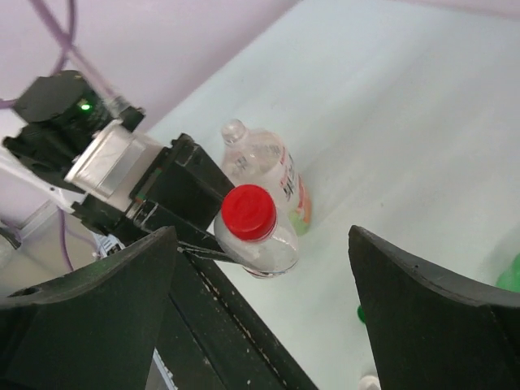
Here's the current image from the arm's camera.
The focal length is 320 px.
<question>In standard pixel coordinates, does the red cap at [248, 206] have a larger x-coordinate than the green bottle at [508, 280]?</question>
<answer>no</answer>
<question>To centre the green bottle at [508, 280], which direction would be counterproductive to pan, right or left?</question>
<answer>left</answer>
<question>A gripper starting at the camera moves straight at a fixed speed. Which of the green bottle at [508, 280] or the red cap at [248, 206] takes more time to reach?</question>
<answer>the green bottle</answer>
